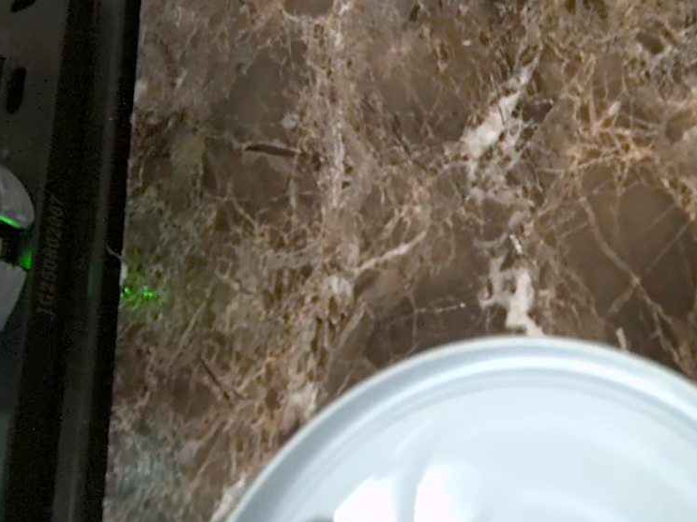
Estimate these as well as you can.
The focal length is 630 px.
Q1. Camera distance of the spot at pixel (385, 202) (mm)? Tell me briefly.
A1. About 163 millimetres from the camera.

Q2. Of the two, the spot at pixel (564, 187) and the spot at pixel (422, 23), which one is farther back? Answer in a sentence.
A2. The spot at pixel (422, 23) is farther.

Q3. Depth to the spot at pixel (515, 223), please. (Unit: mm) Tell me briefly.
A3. Around 143 millimetres.

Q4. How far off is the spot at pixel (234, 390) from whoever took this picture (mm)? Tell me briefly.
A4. 168 millimetres, roughly.

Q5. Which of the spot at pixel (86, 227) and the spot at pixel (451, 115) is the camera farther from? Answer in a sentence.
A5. The spot at pixel (86, 227) is further away.

